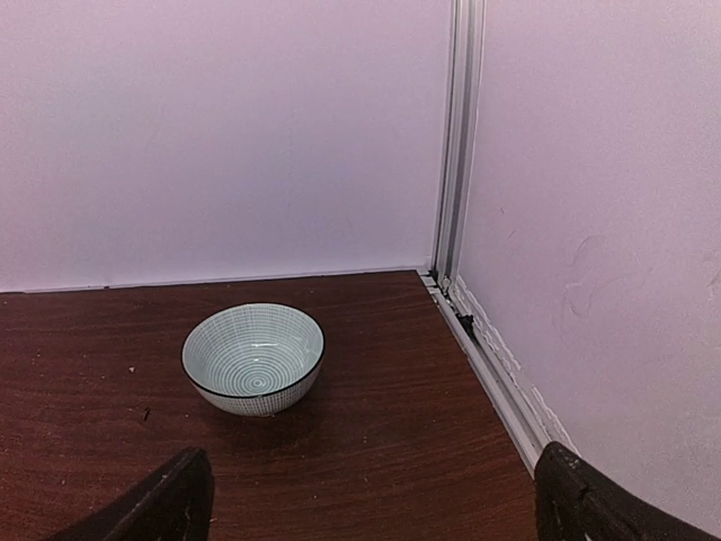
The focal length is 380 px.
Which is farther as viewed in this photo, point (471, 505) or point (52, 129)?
point (52, 129)

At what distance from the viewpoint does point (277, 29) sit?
0.351 metres

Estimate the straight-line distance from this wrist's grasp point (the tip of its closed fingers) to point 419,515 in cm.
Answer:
17.1

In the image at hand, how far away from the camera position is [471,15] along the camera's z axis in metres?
0.353

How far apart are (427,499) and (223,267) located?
36.5 centimetres

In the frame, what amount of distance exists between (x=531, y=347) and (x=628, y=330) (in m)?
0.123

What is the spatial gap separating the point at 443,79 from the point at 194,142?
0.296m

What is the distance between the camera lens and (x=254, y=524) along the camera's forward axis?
204 millimetres

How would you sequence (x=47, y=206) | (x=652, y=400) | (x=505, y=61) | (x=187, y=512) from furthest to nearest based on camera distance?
1. (x=47, y=206)
2. (x=505, y=61)
3. (x=652, y=400)
4. (x=187, y=512)

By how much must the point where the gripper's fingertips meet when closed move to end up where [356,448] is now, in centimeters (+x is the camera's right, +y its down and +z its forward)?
(-0.9, 8.1, 17.5)

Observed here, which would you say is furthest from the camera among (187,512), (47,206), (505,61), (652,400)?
(47,206)

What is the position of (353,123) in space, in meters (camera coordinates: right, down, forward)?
(-0.015, -0.164, 0.412)

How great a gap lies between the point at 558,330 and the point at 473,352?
9.5 cm

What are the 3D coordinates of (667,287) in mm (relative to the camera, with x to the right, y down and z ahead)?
(191, 12, 190)

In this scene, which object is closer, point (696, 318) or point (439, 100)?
point (696, 318)

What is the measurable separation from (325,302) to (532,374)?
239 millimetres

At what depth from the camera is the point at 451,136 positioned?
0.418 metres

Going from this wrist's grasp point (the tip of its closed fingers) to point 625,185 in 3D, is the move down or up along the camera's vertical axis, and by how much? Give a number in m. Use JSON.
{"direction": "up", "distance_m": 0.112}

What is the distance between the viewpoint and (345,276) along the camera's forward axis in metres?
0.489

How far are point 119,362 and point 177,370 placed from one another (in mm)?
69

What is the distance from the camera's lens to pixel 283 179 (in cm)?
43.0

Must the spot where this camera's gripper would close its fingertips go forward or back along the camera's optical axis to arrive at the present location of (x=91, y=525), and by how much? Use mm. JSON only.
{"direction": "back", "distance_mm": 43}

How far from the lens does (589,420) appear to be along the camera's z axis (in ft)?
0.849

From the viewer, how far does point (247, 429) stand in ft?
0.899

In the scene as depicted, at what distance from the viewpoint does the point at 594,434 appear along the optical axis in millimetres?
252

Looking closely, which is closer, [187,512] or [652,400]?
[187,512]

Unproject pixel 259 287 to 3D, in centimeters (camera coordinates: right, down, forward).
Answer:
(-13.2, 2.4, 46.1)
